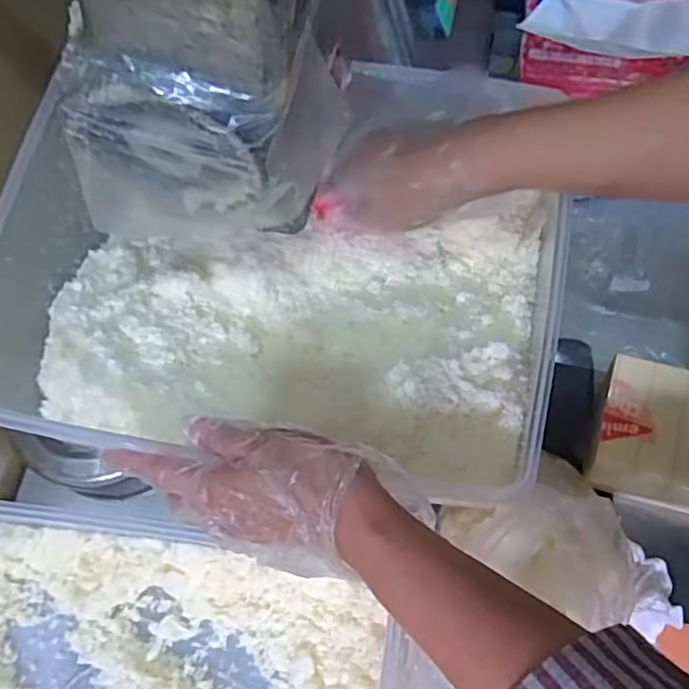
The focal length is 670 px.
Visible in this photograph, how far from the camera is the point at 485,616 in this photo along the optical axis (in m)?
0.294

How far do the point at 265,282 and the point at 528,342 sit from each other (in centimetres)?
19.4

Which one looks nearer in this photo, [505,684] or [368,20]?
[505,684]

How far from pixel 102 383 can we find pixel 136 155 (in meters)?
0.173

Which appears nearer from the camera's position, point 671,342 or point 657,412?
point 657,412

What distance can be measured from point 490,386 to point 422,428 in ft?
0.181

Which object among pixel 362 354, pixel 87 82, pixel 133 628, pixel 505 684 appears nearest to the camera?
pixel 505 684

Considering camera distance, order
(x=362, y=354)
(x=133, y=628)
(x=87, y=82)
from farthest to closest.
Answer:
(x=133, y=628) > (x=362, y=354) > (x=87, y=82)

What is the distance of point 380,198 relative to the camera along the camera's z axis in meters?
0.440

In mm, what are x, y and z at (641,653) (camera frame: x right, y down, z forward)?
(137, 142, 282)

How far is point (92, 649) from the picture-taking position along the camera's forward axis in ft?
1.784

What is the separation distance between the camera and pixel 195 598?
545 mm

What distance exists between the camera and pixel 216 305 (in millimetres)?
507

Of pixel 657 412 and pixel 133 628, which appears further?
pixel 133 628

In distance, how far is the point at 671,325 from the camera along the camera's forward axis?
565 millimetres

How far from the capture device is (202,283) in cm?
50.4

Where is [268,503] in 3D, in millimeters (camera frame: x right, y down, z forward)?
(-38, 85, 355)

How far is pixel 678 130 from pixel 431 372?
0.199 meters

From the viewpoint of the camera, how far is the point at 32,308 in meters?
0.510

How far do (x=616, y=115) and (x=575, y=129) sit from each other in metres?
0.023

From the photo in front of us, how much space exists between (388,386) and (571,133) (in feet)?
0.602

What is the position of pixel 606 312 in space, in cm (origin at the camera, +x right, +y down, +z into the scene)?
(23.7, -2.8, 58.2)

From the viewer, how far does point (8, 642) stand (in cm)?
55.9
